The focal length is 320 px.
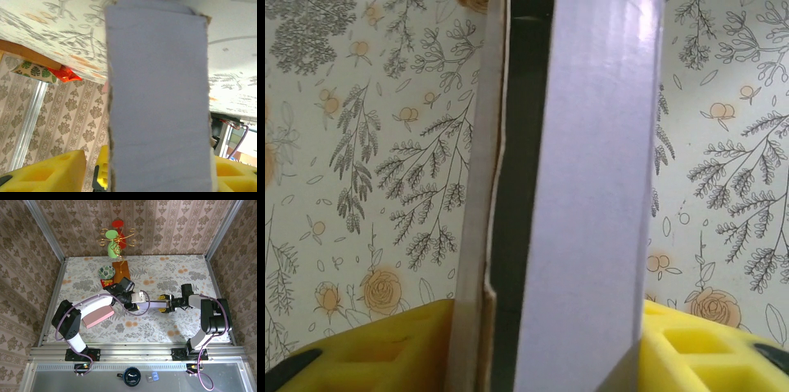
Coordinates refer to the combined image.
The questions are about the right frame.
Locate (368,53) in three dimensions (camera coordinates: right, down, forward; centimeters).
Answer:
(-11.9, -10.7, 23.4)

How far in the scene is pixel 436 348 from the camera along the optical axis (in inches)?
2.92

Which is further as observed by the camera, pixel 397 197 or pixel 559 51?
pixel 397 197

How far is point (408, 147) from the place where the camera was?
217 mm

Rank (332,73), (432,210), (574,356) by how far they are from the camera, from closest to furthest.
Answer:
1. (574,356)
2. (432,210)
3. (332,73)

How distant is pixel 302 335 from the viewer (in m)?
0.208

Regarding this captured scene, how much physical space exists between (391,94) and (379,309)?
0.147 meters

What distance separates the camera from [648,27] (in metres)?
0.076

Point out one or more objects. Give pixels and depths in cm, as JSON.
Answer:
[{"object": "box", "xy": [593, 204], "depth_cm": 6.9}]

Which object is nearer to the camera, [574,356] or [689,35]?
[574,356]

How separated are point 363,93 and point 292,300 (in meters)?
0.152

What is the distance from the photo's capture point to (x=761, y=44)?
19.3 cm

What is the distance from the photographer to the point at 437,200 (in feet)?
0.685

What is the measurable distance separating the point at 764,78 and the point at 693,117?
0.157ft

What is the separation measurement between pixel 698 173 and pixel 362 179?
0.218 meters

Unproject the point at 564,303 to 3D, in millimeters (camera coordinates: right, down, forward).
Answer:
(7, 22, 66)

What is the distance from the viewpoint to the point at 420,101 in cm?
22.1

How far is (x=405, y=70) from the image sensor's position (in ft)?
0.744
